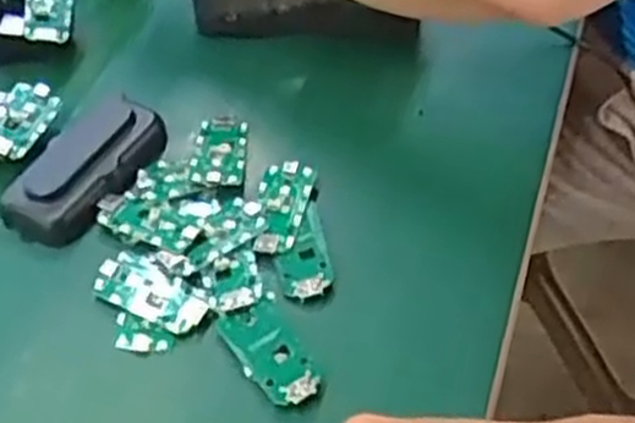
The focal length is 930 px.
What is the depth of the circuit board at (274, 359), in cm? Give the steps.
Opposite edges: (241, 310), (301, 405)
True size ~ 5.8 cm
Size in the image = sqrt((301 - 241)**2 + (405 - 310)**2) = 112 px
Depth = focal length * true size / size in the image = 930 * 5.8 / 112 = 48.2 cm
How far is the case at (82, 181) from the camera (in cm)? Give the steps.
Opposite edges: (147, 107), (20, 235)
True size ~ 10.8 cm
Size in the image = sqrt((147 - 20)**2 + (235 - 107)**2) = 180 px
Depth = focal length * true size / size in the image = 930 * 10.8 / 180 = 55.8 cm
